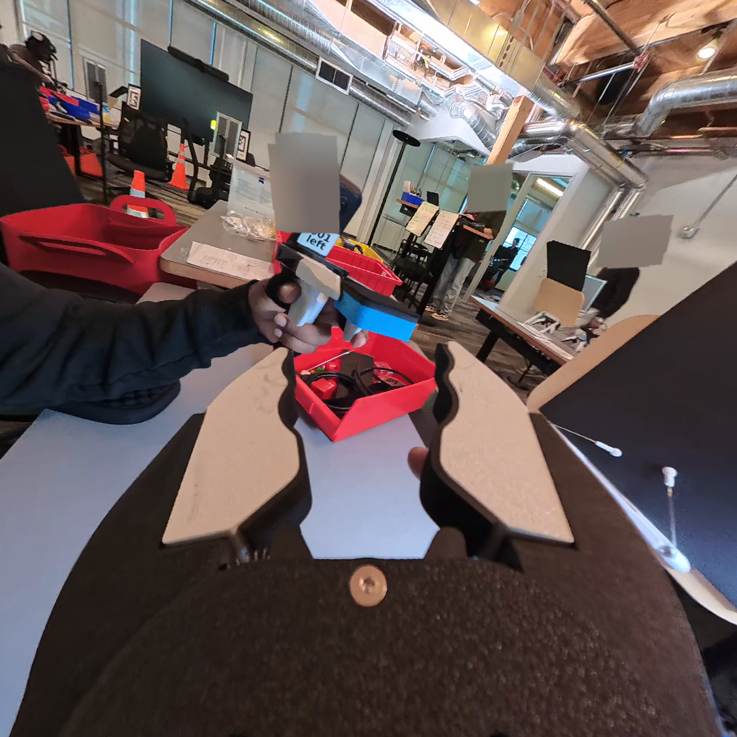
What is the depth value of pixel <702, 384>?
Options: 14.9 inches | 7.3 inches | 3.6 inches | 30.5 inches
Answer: 14.9 inches
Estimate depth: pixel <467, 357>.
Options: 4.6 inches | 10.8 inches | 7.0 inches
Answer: 4.6 inches
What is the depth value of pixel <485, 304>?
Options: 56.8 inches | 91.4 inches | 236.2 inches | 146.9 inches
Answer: 91.4 inches
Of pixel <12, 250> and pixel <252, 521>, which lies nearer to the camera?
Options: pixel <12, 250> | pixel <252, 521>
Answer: pixel <252, 521>
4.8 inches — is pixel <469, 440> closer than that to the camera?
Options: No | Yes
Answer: Yes
